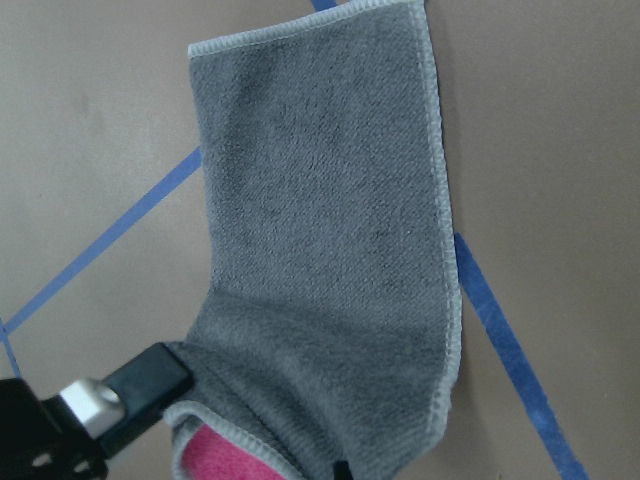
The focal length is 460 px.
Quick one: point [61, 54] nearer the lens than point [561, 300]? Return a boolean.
False
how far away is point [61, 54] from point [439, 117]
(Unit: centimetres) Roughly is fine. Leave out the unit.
28
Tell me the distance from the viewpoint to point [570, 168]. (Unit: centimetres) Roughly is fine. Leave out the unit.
17
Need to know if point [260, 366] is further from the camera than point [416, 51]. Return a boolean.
True
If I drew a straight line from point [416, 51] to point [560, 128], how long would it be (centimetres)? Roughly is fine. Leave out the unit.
6
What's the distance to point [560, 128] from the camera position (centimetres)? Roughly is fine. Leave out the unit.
17
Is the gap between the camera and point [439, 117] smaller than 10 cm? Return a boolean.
False
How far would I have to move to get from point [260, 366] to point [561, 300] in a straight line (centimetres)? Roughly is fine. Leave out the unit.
13
